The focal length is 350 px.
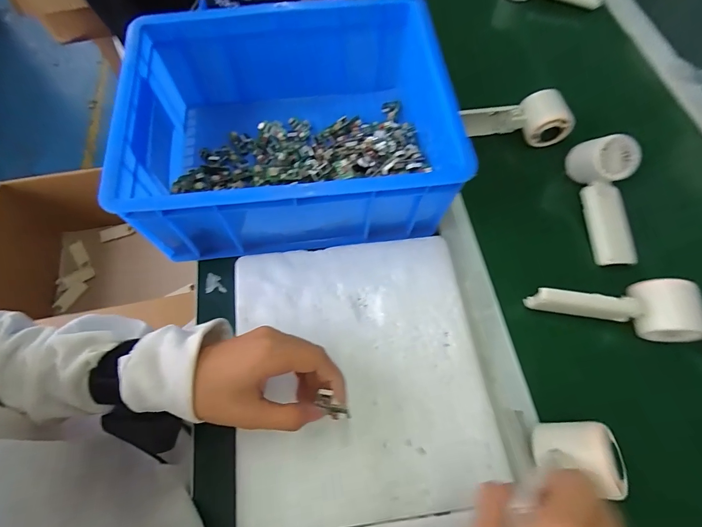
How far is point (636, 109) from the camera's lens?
0.700 metres

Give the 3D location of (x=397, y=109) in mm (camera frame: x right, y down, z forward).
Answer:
(66, -218, 500)

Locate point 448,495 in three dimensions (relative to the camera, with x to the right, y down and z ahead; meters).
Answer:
(0.087, 0.208, 0.325)

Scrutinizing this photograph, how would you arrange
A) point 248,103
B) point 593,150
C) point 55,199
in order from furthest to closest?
1. point 55,199
2. point 248,103
3. point 593,150

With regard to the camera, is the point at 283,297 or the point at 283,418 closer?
the point at 283,418

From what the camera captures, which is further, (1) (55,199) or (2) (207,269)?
(1) (55,199)

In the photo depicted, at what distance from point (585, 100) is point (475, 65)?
232 mm

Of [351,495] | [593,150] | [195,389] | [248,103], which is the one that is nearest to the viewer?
[195,389]

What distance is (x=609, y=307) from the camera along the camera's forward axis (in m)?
0.379

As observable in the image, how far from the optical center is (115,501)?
0.274 meters

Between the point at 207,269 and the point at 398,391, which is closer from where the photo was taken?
the point at 398,391

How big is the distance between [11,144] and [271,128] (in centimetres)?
171.6

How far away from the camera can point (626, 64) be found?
66.7cm

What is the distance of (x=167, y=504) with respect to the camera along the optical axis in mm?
301

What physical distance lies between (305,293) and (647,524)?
0.714 metres

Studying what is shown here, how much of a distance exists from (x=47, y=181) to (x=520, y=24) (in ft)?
3.868

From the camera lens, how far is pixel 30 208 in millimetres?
991

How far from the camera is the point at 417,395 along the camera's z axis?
35.7 cm

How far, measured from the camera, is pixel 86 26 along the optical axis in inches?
39.17

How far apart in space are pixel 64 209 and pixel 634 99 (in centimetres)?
144.4

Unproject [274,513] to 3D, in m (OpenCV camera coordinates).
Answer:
(-0.068, 0.220, 0.313)

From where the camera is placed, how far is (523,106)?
495mm

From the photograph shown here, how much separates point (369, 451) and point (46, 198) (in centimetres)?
116.6
